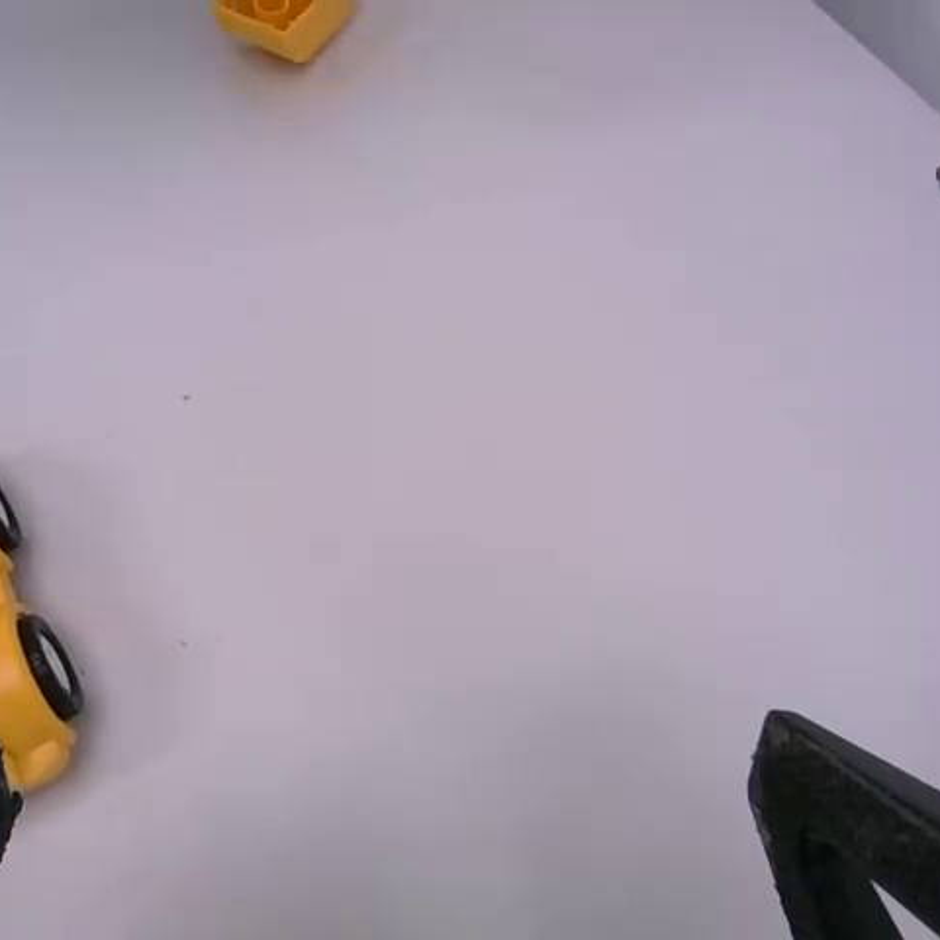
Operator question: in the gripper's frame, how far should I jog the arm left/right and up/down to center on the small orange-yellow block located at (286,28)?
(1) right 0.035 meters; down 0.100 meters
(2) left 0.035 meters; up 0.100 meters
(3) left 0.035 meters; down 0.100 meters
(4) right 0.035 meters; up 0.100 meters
2

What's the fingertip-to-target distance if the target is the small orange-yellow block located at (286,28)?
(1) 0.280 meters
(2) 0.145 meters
1

